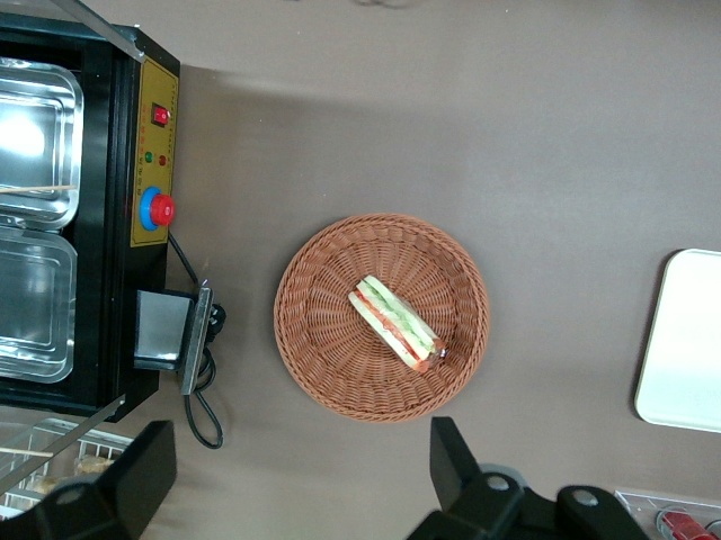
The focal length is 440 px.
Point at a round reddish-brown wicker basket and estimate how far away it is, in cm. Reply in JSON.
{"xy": [327, 338], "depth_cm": 64.5}
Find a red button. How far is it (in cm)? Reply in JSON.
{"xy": [161, 116], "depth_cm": 56.4}
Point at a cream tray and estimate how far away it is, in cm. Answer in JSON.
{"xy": [682, 338], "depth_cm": 63.1}
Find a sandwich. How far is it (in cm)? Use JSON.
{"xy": [395, 324], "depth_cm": 55.7}
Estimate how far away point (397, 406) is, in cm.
62.6
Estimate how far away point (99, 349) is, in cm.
53.0
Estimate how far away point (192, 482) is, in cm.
69.5
